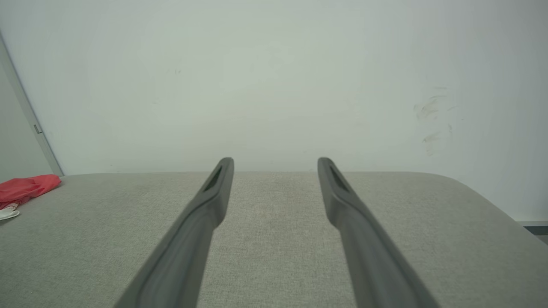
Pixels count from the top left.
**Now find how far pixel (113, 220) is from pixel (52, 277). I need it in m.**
0.110m

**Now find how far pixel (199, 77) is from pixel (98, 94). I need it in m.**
0.385m

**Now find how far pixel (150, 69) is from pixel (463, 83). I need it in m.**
0.909m

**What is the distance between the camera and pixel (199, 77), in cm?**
63.3cm

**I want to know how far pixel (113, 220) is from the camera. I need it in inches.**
13.8in

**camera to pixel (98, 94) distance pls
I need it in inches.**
27.5in

